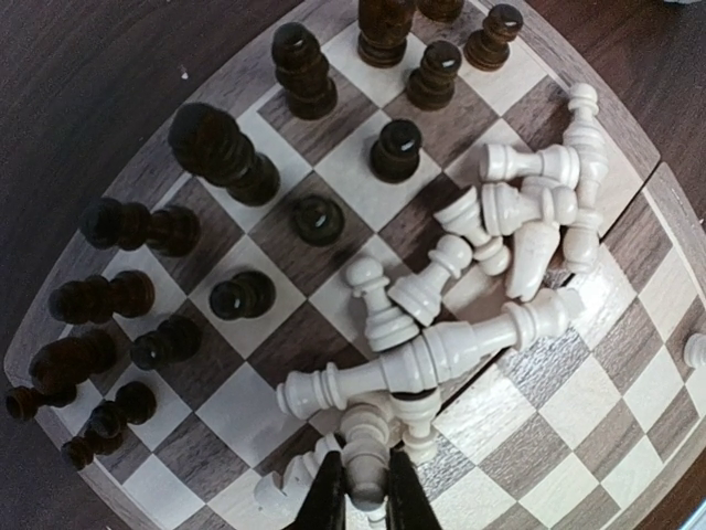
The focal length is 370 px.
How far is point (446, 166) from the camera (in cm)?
11.7
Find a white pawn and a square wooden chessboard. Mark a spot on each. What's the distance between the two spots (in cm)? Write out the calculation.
White pawn: pixel (415, 292), depth ≈ 10.6 cm
Square wooden chessboard: pixel (571, 431), depth ≈ 12.3 cm
Offset in the image plane ≈ 8.9 cm
Depth offset = 12.3 − 10.6 = 1.7 cm
Total distance = √(offset in the image plane² + depth offset²) = √(8.9² + 1.7²) = 9.1 cm
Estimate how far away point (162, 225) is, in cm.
9.8
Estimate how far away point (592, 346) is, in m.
0.121
